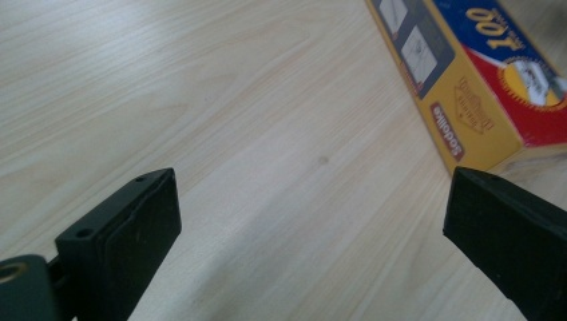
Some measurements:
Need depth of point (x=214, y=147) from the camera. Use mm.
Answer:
174mm
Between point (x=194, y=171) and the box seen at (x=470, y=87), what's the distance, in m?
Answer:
0.162m
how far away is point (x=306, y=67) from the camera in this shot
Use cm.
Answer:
21.6cm
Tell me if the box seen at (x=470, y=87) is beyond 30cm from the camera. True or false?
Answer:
false
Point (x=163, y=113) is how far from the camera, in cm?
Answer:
18.1cm
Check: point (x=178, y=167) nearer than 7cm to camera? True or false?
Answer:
false
